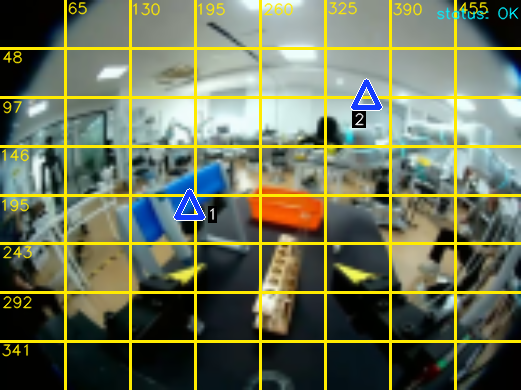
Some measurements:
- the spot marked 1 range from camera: 0.30 metres
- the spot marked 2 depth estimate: 3.83 metres
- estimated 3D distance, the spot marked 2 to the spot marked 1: 5.72 metres
